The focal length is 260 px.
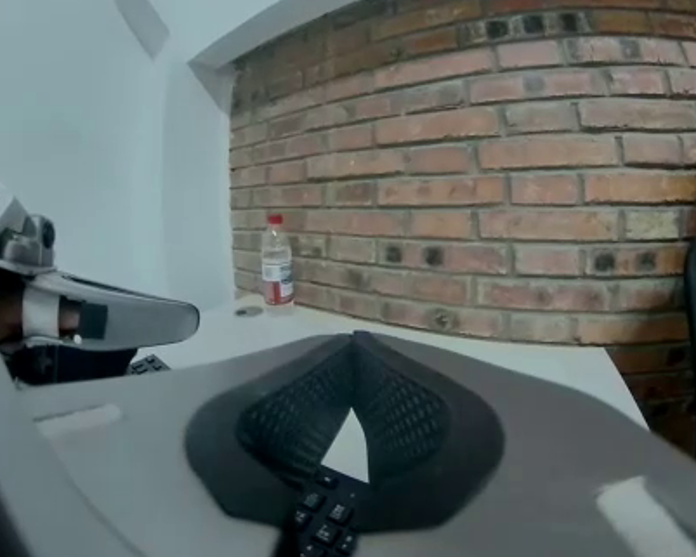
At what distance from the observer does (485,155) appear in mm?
369

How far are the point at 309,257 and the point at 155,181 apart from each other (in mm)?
459

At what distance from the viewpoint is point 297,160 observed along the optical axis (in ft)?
1.846

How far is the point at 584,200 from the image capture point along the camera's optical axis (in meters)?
0.312

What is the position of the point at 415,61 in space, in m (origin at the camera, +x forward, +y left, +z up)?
(0.372, -0.128, 0.398)

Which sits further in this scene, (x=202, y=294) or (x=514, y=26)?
(x=202, y=294)

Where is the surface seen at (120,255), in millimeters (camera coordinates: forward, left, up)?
(578, 598, 27)

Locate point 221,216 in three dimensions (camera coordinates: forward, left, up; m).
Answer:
(0.717, 0.375, 0.170)

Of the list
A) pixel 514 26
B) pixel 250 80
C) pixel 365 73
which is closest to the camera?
pixel 514 26

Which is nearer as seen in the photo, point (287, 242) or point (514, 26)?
point (514, 26)

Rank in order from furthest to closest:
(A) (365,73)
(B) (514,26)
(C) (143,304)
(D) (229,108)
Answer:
(D) (229,108), (A) (365,73), (B) (514,26), (C) (143,304)

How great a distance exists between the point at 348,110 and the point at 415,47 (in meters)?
0.188

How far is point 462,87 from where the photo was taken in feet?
1.150

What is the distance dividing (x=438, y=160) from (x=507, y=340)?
0.344m

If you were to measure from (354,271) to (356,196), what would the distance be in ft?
0.511

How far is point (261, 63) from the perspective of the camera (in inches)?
21.67

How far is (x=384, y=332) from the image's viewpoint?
522 mm

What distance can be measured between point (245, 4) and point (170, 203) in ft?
1.692

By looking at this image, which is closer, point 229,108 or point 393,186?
point 393,186

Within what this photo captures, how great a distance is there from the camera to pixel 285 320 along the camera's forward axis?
0.580m

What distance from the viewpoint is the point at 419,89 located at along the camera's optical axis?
0.387 m

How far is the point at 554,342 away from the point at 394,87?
551 mm

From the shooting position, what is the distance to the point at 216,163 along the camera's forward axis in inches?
26.19
